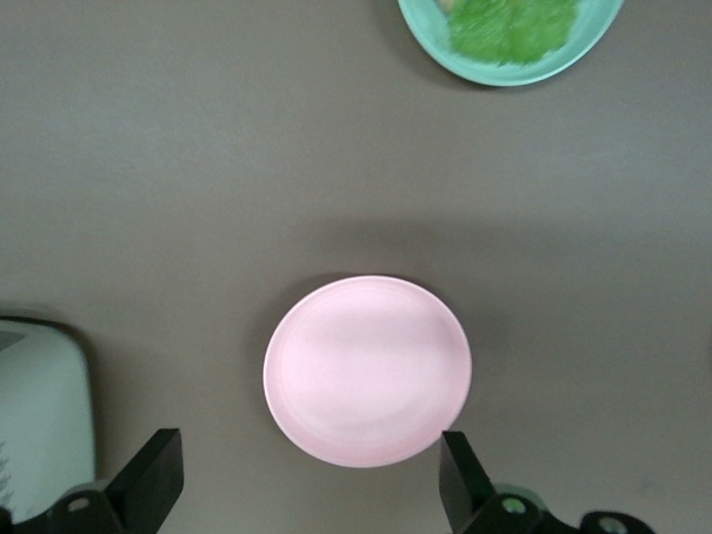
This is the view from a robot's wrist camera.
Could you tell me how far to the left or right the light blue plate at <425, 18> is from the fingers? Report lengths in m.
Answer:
Right by 0.082 m
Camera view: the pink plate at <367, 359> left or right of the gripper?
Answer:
Right
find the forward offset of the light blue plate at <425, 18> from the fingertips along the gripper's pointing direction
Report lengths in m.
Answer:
0.238 m
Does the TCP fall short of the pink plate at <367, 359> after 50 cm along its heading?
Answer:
No
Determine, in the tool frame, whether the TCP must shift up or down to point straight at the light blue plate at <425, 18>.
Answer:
Up
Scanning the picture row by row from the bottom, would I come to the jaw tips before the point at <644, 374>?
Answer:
Yes
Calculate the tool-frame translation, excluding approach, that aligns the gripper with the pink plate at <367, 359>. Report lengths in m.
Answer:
Right by 0.038 m; down by 0.035 m
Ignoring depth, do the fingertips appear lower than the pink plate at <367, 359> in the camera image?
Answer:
Yes
